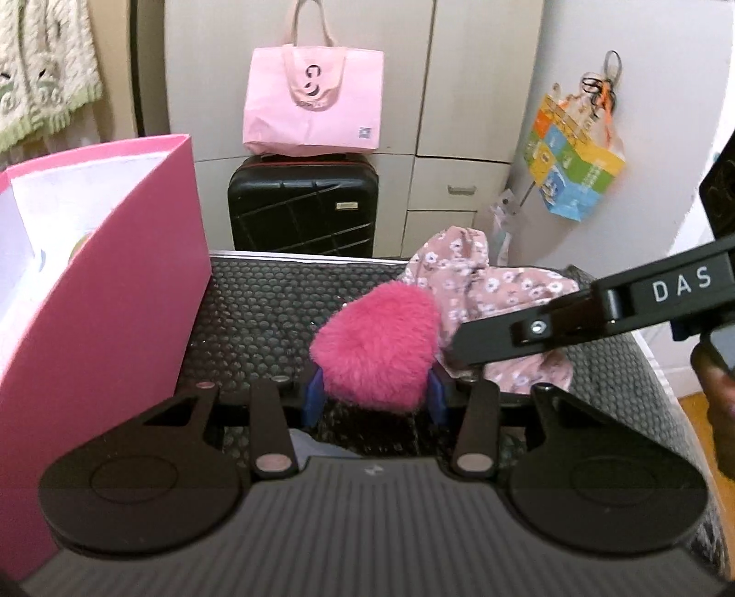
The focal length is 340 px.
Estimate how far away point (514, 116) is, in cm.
90.9
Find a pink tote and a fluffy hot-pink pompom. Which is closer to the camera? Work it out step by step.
Pink tote: at (314, 102), depth ≈ 68.8 cm
Fluffy hot-pink pompom: at (374, 347), depth ≈ 13.4 cm
Depths: 13.4 < 68.8
Closer: fluffy hot-pink pompom
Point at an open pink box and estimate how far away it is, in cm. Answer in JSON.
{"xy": [105, 285], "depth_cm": 9.9}
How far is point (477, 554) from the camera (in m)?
0.036
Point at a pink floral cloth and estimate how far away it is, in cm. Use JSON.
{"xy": [488, 285], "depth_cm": 14.4}
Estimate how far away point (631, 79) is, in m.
0.476
